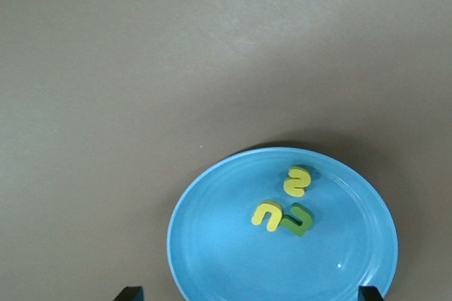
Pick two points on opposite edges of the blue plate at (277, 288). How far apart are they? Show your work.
True size ~ 19.4 cm
Opposite edges: (167, 247), (397, 247)
Size in the image = 397 - 167 = 230 px
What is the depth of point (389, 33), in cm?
27.1
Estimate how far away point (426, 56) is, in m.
0.275
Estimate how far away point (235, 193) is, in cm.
31.4
